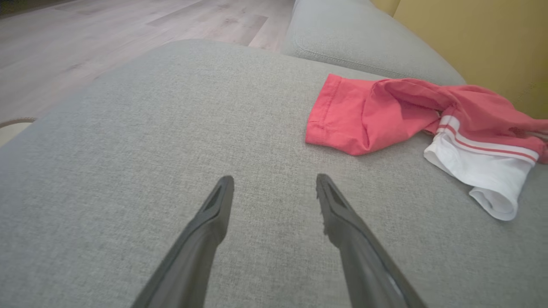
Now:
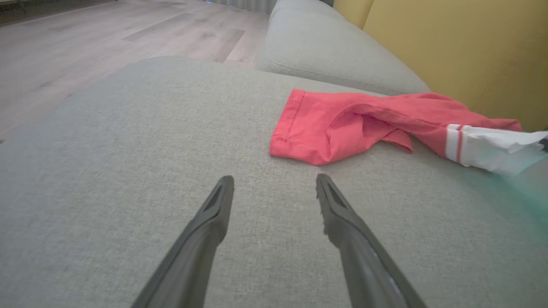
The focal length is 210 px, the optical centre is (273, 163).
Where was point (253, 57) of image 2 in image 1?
[275, 45]
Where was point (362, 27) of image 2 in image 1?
[392, 15]
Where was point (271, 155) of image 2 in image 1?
[307, 142]
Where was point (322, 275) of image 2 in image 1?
hidden
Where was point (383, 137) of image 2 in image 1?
[426, 126]
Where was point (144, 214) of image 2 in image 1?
[179, 196]
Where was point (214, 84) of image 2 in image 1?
[244, 67]
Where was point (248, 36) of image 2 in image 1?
[270, 22]
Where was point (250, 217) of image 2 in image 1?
[286, 205]
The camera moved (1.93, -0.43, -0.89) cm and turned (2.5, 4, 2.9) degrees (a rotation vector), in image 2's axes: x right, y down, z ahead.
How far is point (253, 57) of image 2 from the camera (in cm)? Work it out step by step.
Match in image 1: (275, 45)
Lens distortion: small
Without the rotation = (275, 45) rotated by (-2.5, -4, -2.9) degrees = (255, 57)
Shift in x = 255 - 253 = 2 px, too small to triangulate
Estimated depth ≈ 153.7 cm
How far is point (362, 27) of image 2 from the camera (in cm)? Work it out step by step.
Match in image 1: (392, 15)
Lens distortion: too large to triangulate
Estimated depth ≈ 140.6 cm
